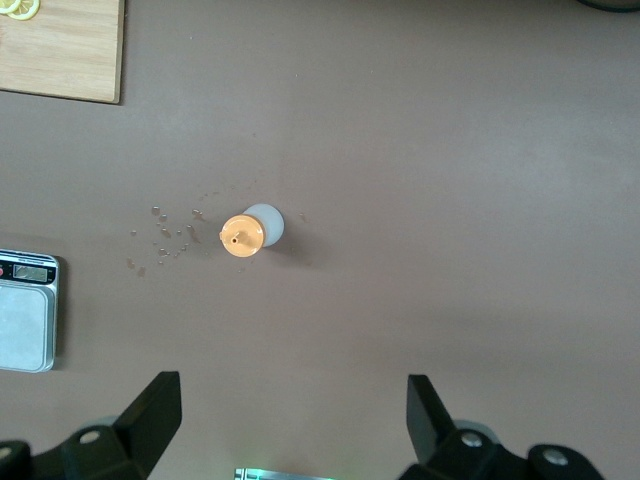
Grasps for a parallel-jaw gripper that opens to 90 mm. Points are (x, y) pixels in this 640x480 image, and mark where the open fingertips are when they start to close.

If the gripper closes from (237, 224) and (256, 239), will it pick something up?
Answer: No

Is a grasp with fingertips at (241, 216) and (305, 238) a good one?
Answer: No

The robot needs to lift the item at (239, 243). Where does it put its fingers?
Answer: [[230, 209], [259, 259]]

